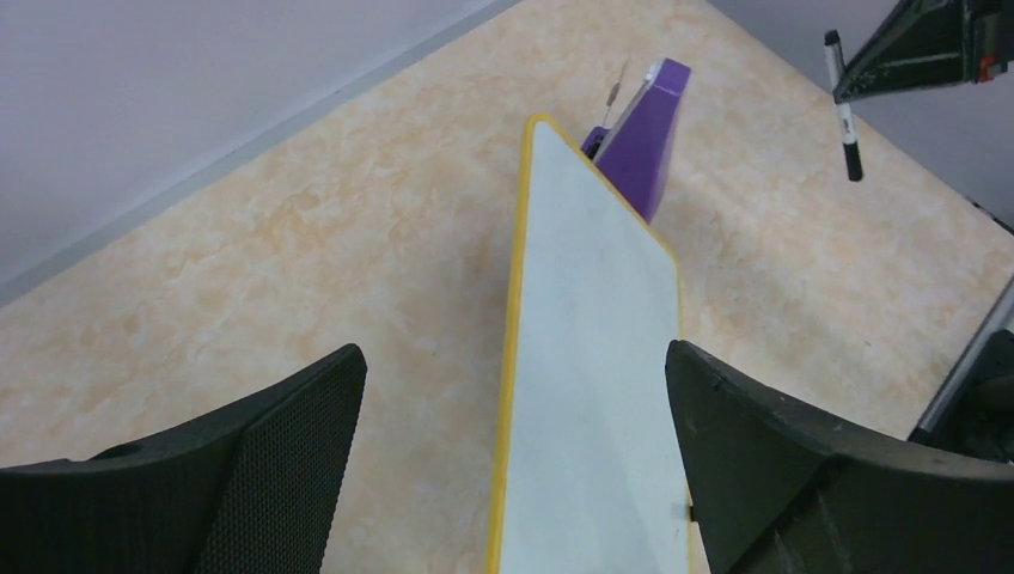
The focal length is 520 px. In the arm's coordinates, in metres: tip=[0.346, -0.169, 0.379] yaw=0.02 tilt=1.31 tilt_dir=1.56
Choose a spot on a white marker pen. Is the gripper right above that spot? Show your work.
White marker pen: at (832, 42)
Going straight down, the gripper lands at: (493, 432)
Offset right in the picture ≈ 0.248 m
Offset up in the picture ≈ 0.282 m
Picture right, in the arm's axes = (cos(yaw), sin(yaw)) = (cos(0.02), sin(0.02)) = (1.000, 0.020)
Picture up, in the arm's axes = (-sin(yaw), cos(yaw)) = (-0.020, 1.000)
Move = offset right × picture right + offset up × picture up = 0.248 × (1.000, 0.020) + 0.282 × (-0.020, 1.000) = (0.242, 0.287) m
Goal = tip + move = (0.346, -0.169) + (0.242, 0.287) = (0.588, 0.118) m
Length of the move = √(0.242² + 0.287²) = 0.375 m
Lined up (within 0.02 m)? 0.375 ≥ 0.02, so no
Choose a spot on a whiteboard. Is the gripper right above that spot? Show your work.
Whiteboard: at (590, 478)
Going straight down, the gripper lands at: (493, 432)
Offset right in the picture ≈ 0.065 m
Offset up in the picture ≈ -0.016 m
Picture right, in the arm's axes = (cos(yaw), sin(yaw)) = (cos(0.02), sin(0.02)) = (1.000, 0.020)
Picture up, in the arm's axes = (-sin(yaw), cos(yaw)) = (-0.020, 1.000)
Move = offset right × picture right + offset up × picture up = 0.065 × (1.000, 0.020) + (-0.016) × (-0.020, 1.000) = (0.065, -0.015) m
Goal = tip + move = (0.346, -0.169) + (0.065, -0.015) = (0.411, -0.184) m
Length of the move = √(0.065² + (-0.015)²) = 0.067 m
Lined up (within 0.02 m)? 0.067 ≥ 0.02, so no
